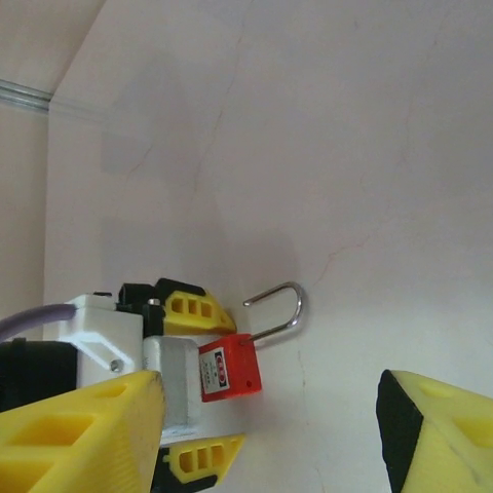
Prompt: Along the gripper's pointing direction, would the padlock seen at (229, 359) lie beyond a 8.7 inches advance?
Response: no

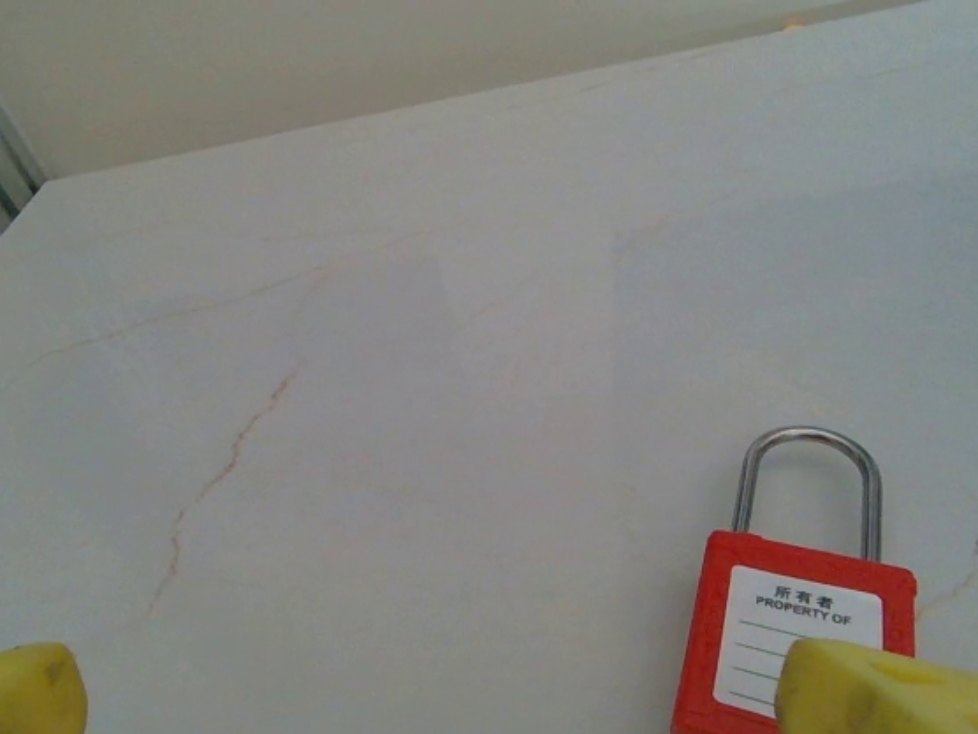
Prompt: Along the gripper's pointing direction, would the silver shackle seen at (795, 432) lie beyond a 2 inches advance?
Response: yes

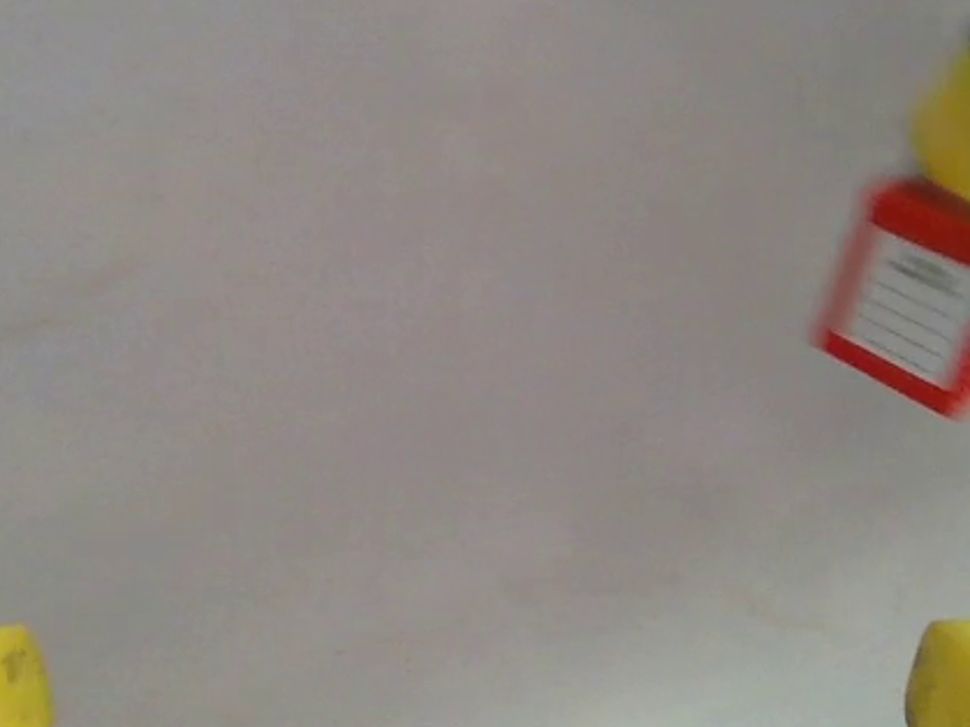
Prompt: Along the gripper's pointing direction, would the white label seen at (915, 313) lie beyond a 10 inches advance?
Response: no

